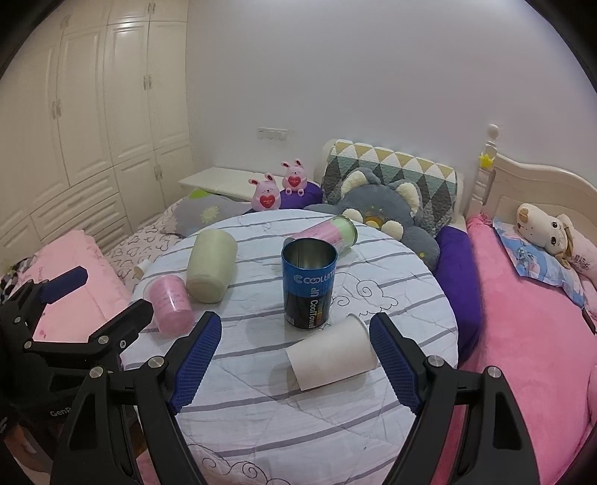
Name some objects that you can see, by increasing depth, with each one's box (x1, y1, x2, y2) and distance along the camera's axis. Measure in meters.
- white paper cup: [286, 314, 377, 391], 0.210 m
- pink cup: [145, 275, 195, 337], 0.254 m
- blue and black canister: [282, 238, 337, 329], 0.295 m
- pink and green can: [284, 215, 358, 255], 0.396 m
- blue pillow: [433, 226, 483, 365], 0.606 m
- pink rabbit toy: [249, 173, 281, 212], 0.813 m
- gray plush toy: [305, 168, 440, 271], 0.864 m
- pink rabbit toy: [281, 159, 307, 197], 0.986 m
- blue pillow: [279, 182, 322, 209], 1.043 m
- gray pillow: [164, 189, 250, 237], 1.202 m

